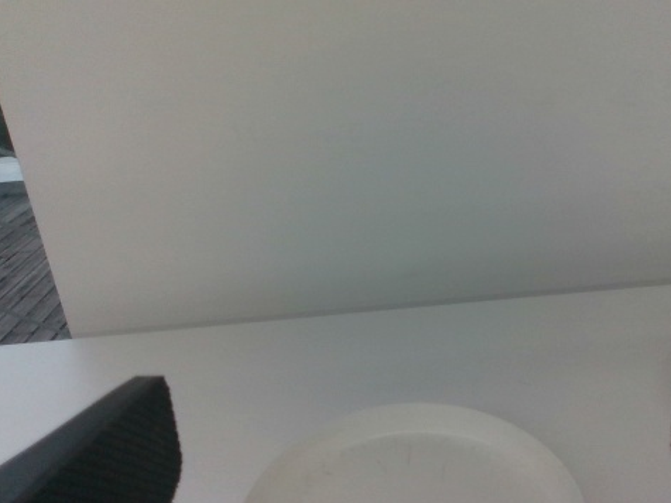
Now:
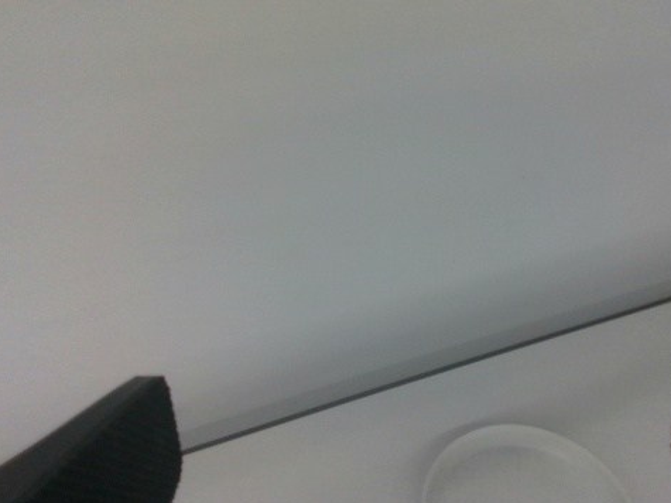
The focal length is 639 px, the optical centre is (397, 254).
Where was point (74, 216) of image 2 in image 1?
[360, 30]
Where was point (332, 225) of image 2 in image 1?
[604, 82]
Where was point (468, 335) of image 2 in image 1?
out of view
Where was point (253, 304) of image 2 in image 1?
[509, 169]
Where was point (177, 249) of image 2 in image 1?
[444, 85]
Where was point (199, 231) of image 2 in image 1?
[468, 66]
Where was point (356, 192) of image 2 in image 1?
[635, 44]
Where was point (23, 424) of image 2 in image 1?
[280, 263]
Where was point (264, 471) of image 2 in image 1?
[507, 331]
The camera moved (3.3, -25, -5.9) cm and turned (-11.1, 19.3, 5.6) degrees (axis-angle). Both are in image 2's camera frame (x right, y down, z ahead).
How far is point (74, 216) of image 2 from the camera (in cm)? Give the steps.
Same point in image 1: (360, 30)
Lens distortion: small
Without the rotation = (360, 30) rotated by (11.1, -19.3, -5.6) degrees = (81, -134)
Shift in y = -134 - 216 = -350 px
Pixels from centre = -134 - 254 = -388 px
Depth = (focal length × move down - pixels from centre × move ahead) / shift = (639 × (-25) - (-388) × (-5.9)) / (-350) = (-15975 - 2289.2) / (-350) = -18264.2 / (-350) = 52.2 cm
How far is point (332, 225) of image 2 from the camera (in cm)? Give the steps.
Same point in image 1: (604, 82)
Lens distortion: small
Without the rotation = (604, 82) rotated by (11.1, -19.3, -5.6) degrees = (364, -59)
Shift in y = -59 - 225 = -284 px
Pixels from centre = -59 - 254 = -313 px
Depth = (focal length × move down - pixels from centre × move ahead) / shift = (639 × (-25) - (-313) × (-5.9)) / (-284) = (-15975 - 1846.7) / (-284) = -17821.7 / (-284) = 62.8 cm
